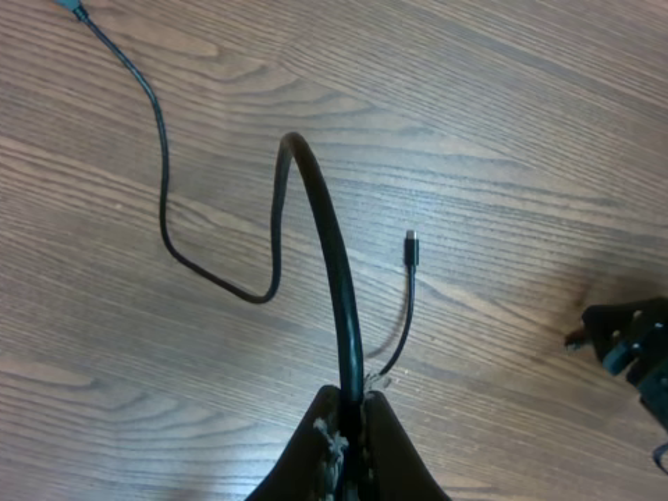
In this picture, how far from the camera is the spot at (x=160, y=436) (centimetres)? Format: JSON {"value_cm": 38.0}
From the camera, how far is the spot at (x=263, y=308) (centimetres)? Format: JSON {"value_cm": 37.9}
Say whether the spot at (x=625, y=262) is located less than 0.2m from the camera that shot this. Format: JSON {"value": false}
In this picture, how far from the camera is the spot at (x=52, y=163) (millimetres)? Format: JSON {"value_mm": 361}
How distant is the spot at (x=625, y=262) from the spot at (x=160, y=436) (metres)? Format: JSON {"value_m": 0.436}
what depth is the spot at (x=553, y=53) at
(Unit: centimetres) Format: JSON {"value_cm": 38.4}
